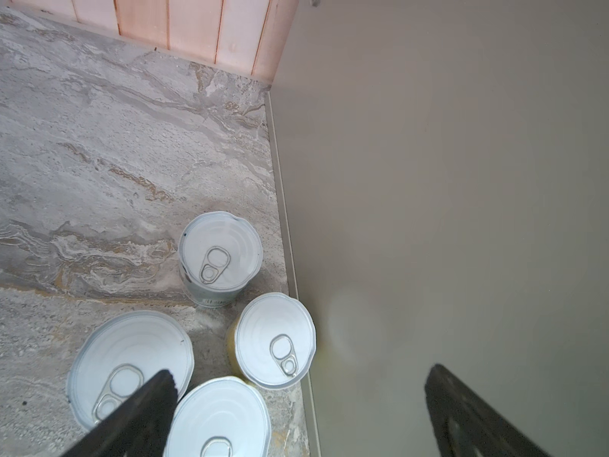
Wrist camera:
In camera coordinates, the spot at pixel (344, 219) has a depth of 8.6 in.
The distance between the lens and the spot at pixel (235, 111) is 15.5 in.
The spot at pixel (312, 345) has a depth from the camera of 9.1 in.
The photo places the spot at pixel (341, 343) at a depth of 8.6 in.
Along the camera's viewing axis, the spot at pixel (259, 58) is 17.9 in out.
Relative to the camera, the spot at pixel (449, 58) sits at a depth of 5.3 in.
